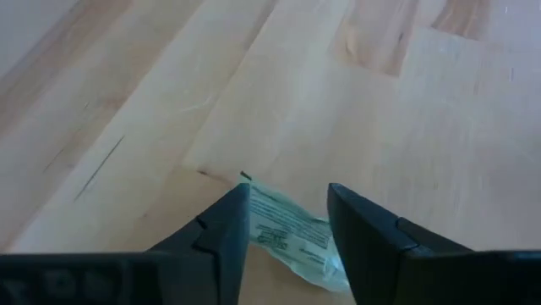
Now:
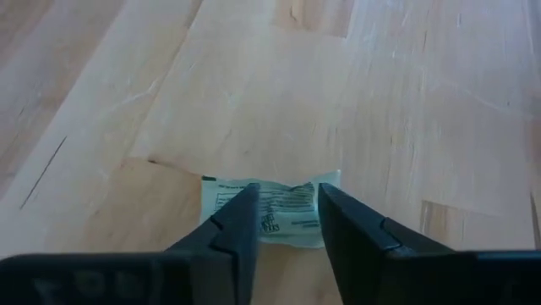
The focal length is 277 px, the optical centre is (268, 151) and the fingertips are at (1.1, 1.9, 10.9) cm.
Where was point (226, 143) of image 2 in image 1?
[273, 165]
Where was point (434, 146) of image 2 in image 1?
[478, 194]
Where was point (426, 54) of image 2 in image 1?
[475, 102]
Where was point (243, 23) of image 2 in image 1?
[301, 50]
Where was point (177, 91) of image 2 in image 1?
[231, 108]
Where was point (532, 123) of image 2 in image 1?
out of view
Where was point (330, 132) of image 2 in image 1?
[374, 168]
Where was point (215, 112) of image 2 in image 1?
[265, 133]
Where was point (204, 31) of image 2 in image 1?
[262, 54]
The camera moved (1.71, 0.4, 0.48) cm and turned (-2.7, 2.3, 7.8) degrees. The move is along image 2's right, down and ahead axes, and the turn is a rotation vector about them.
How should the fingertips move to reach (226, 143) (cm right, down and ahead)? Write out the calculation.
In image 1: (273, 165)
Lens distortion: small
Corrected for the turn = (273, 165) rotated by (2.7, -2.3, -7.8) degrees = (263, 152)
Parallax in x = 263 − 226 = 37 px
Pixels from centre = 263 − 268 = -5 px
Depth = (focal length × move right − pixels from centre × move ahead) ÷ parallax = (277 × 1.71 − (-5) × 0.48) ÷ 37 = (473.67 − (-2.4)) ÷ 37 = 476.07 ÷ 37 = 12.9 cm
Right of the camera = (x − centre x) × depth ÷ focal length = (226 − 268) × 12.9 ÷ 277 = -2.0 cm
Down from the camera = (y − centre y) × depth ÷ focal length = (143 − 151) × 12.9 ÷ 277 = -0.4 cm
From the fingertips = (right, down, depth) − fingertips = (-2.0, -0.4, 12.9) − (1.1, 1.9, 10.9) = (-3.1, -2.3, 2.0) cm
Between the fingers? no
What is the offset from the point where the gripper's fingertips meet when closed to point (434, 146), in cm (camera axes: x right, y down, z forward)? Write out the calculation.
In image 1: (478, 194)
Lens distortion: small
Corrected for the turn = (478, 194) rotated by (2.7, -2.3, -7.8) degrees = (463, 153)
Parallax in x = 463 − 434 = 29 px
Pixels from centre = 463 − 268 = 195 px
Depth = (focal length × move right − pixels from centre × move ahead) ÷ parallax = (277 × 1.71 − 195 × 0.48) ÷ 29 = (473.67 − 93.6) ÷ 29 = 380.07 ÷ 29 = 13.1 cm
Right of the camera ≈ 8.0 cm
Down from the camera ≈ -0.3 cm
From the fingertips = (right, down, depth) − fingertips = (8.0, -0.3, 13.1) − (1.1, 1.9, 10.9) = (6.9, -2.2, 2.2) cm
Between the fingers? no
